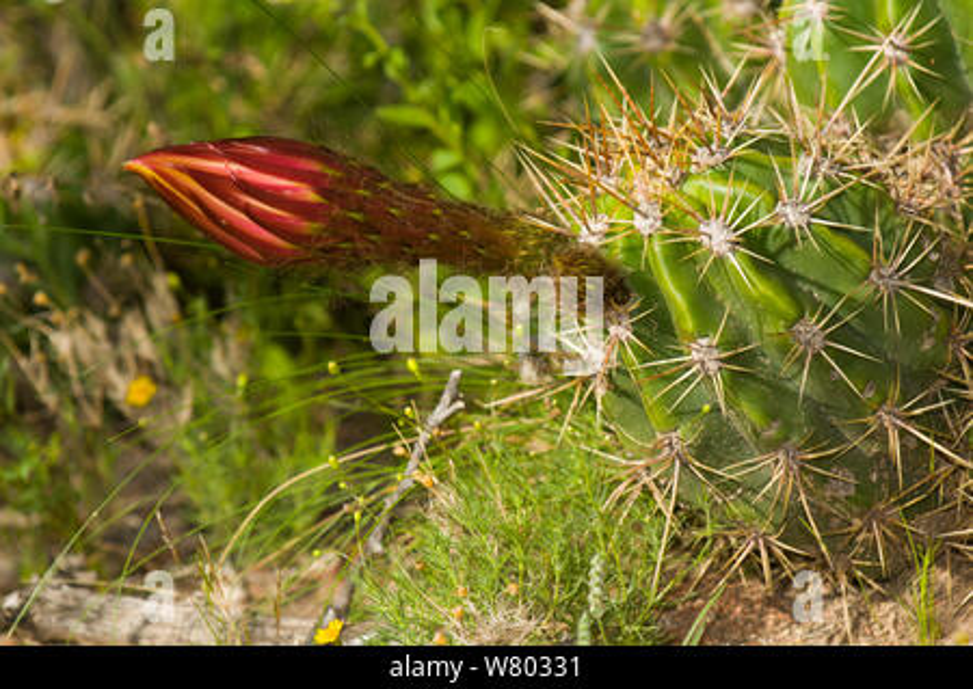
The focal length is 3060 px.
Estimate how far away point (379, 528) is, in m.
0.79
